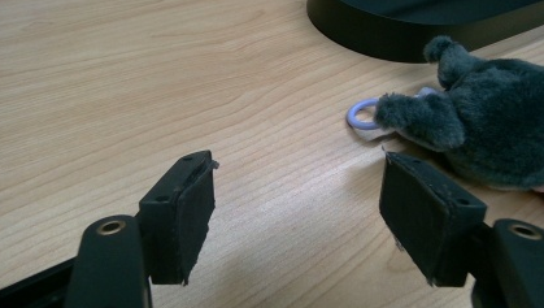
Operator: how about the plush seen at (490, 129), is it farther than 20cm from the camera
Robot: No.
Operator: Distance from camera to the surface at (70, 89) minus distance to the surface at (499, 200): what is it? No need to be exact.
Robot: 3cm.
Operator: Distance of the surface at (331, 26) from the lens? No need to be exact.
Robot: 21cm.
Operator: what is distance of the surface at (291, 200) to the camera
No need to be exact.
Robot: 13cm.
